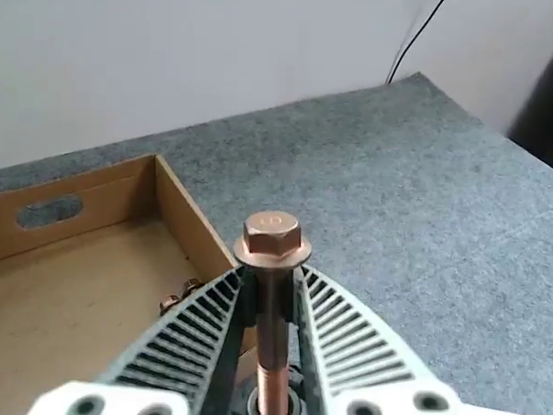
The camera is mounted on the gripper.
Prompt: Between the copper bolt at pixel <272, 240> and the surface at <458, 223>, how far is it? Roughly is fine. Spell it out.
Response: three hundred seventy-five millimetres

Prompt: Between the surface at <504, 146> and the surface at <396, 108>, how far is it? Roughly is fine. Spell it out.
Response: one hundred fifty-five millimetres

Prompt: Between the surface at <205, 322> and the surface at <434, 355>, how far is it? Roughly is fine. Spell it out.
Response: two hundred seventy-four millimetres

